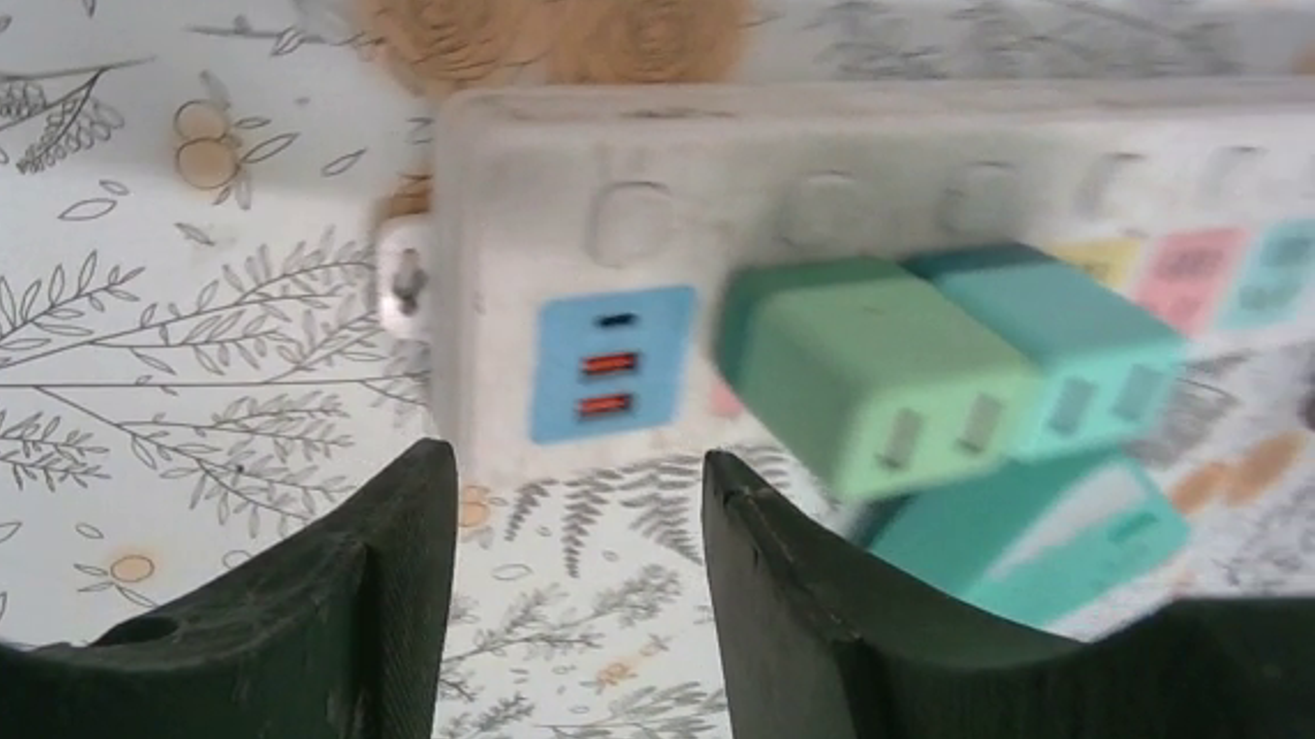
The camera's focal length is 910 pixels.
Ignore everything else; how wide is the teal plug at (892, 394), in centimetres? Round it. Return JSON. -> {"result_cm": 6}
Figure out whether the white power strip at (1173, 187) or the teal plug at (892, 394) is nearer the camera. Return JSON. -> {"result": "teal plug"}
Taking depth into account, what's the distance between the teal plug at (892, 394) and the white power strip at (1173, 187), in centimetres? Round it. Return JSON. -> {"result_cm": 13}
